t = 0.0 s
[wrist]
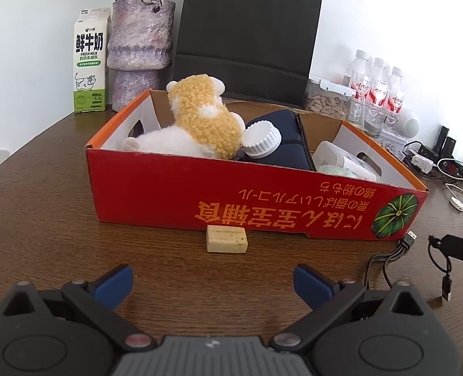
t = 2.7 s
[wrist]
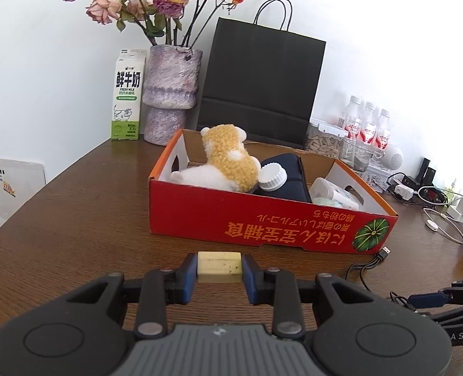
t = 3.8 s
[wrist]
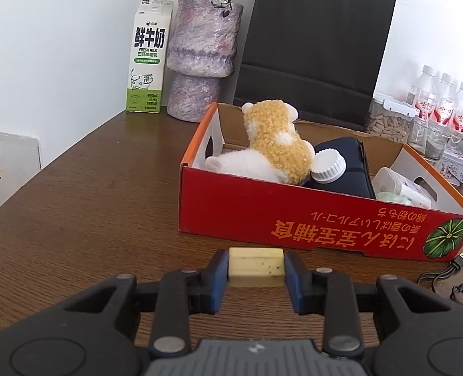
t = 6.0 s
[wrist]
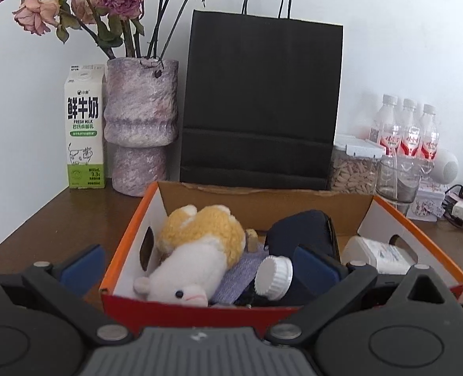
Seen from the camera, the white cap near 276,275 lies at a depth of 24.5 centimeters.
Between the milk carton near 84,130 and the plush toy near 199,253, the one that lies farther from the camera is the milk carton.
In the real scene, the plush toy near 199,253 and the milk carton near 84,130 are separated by 36.5 centimeters, point to point.
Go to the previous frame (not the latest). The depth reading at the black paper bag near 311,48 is 48.2 centimeters.
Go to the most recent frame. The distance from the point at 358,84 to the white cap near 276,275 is 48.5 centimeters.
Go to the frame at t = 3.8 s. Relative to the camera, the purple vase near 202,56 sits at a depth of 49.6 centimeters.
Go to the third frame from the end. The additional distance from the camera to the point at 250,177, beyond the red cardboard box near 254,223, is 4.3 centimeters.
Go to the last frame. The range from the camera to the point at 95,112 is 47.4 centimeters.
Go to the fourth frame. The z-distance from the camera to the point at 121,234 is 38.7 centimeters.
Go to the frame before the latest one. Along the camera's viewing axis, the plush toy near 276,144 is 30.3 centimeters out.
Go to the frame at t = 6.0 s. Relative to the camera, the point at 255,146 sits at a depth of 48.5 centimeters.
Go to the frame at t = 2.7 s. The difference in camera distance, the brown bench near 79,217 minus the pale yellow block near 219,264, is 13.3 centimeters.
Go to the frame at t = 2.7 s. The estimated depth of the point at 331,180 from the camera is 47.1 centimeters.
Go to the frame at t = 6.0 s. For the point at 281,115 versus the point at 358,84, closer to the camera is the point at 281,115.
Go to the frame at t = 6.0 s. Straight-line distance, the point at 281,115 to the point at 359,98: 22.9 centimeters.
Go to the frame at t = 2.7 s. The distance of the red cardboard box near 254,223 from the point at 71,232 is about 21.7 centimeters.
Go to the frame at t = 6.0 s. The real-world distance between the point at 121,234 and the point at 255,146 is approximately 25.2 centimeters.
